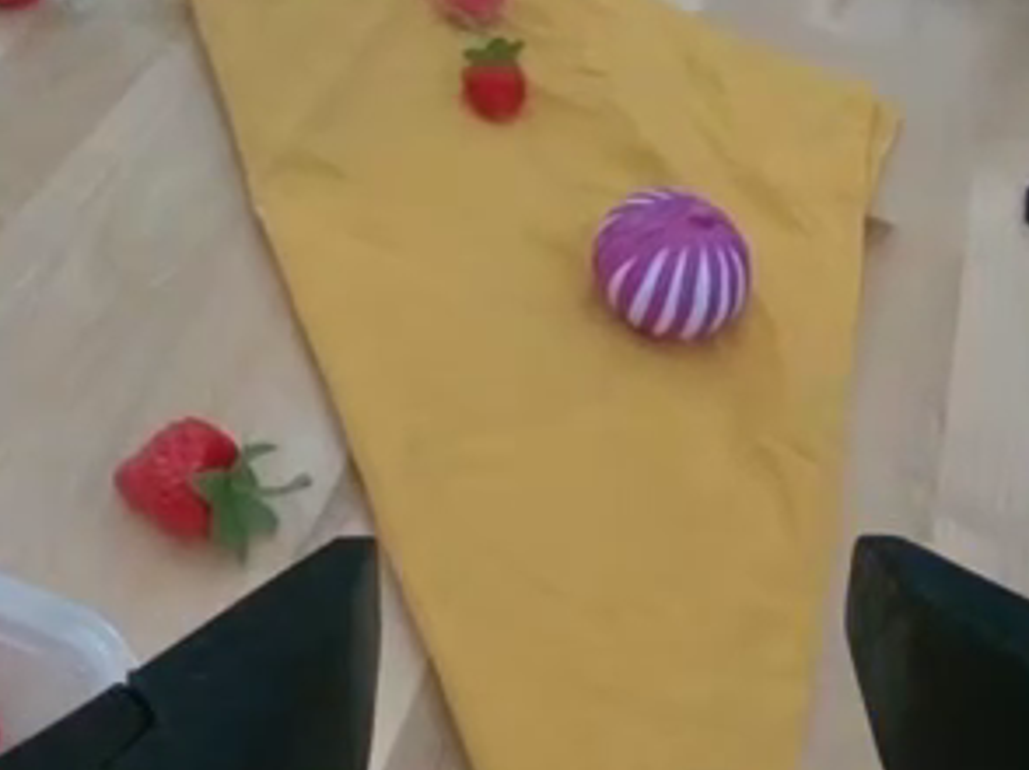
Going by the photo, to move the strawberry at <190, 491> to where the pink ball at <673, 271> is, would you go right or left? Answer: right
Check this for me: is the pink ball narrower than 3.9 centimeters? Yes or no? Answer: no
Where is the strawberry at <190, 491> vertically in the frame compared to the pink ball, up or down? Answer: down
